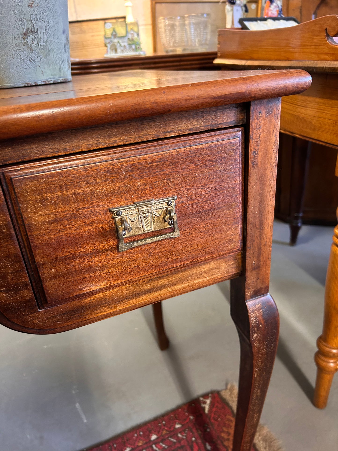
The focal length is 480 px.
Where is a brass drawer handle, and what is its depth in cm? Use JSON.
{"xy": [145, 221], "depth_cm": 76.4}
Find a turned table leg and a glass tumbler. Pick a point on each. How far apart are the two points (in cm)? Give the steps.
Turned table leg: pixel (298, 185), depth ~ 160.5 cm
Glass tumbler: pixel (198, 31), depth ~ 156.6 cm
Difference in the image plane ~ 59.4 cm
Depth difference = 160.5 - 156.6 = 3.9 cm
Total distance = sqrt(difference in the image plane**2 + depth difference**2) = sqrt(59.4**2 + 3.9**2) = 59.5 cm
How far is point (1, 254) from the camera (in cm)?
72.9
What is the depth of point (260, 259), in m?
0.84
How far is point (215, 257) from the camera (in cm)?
82.2
